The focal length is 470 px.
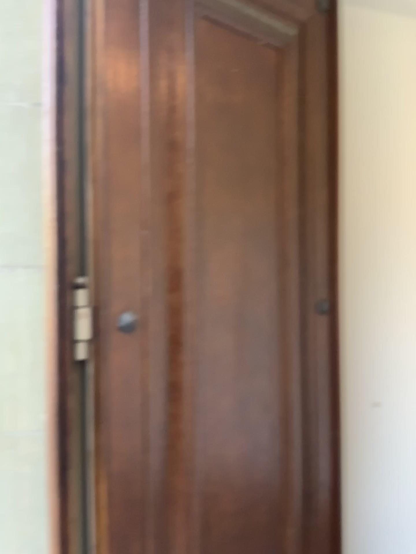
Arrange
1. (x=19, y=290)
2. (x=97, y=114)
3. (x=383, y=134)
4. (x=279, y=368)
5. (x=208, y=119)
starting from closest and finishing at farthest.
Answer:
(x=97, y=114) → (x=19, y=290) → (x=208, y=119) → (x=279, y=368) → (x=383, y=134)

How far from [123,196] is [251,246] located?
55cm

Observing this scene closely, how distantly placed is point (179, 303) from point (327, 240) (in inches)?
33.0

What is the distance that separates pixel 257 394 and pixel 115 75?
1190 mm

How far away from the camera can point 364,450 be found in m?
2.34

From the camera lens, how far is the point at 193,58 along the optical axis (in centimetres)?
155

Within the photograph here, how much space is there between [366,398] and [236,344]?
102cm

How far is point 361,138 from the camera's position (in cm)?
233

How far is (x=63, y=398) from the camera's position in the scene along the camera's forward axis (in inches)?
50.7

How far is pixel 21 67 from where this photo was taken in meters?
1.44

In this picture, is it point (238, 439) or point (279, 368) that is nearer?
point (238, 439)

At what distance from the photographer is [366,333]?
234 centimetres

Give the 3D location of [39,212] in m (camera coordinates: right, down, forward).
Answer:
(-0.50, -0.18, 1.41)

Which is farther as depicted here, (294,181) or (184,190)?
(294,181)

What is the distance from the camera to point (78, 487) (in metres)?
1.36

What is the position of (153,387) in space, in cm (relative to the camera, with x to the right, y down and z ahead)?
(-16, 36, 146)

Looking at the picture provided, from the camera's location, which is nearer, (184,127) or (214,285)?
(184,127)

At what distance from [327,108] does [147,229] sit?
42.4 inches

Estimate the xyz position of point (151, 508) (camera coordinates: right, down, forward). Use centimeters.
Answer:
(-17, 73, 144)

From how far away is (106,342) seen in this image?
4.44 ft

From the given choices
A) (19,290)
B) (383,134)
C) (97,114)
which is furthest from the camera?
(383,134)

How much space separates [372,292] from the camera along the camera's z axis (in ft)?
7.73

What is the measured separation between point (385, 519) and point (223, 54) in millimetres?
2291
